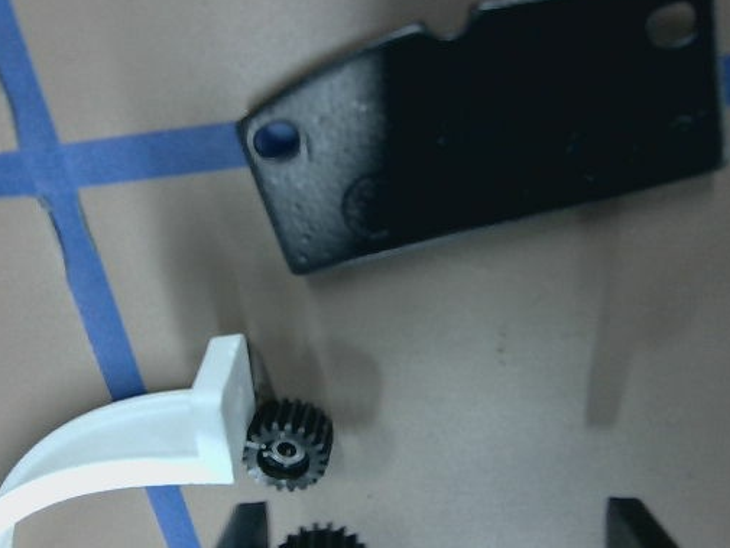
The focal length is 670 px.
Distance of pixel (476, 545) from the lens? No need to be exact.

18 cm

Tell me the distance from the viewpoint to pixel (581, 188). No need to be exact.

13 cm

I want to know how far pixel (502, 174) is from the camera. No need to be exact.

13 cm

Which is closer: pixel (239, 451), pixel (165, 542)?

pixel (239, 451)

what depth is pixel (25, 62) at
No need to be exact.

14 cm

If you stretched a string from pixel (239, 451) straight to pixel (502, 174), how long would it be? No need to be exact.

9 cm

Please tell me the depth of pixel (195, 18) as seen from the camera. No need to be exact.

13 cm

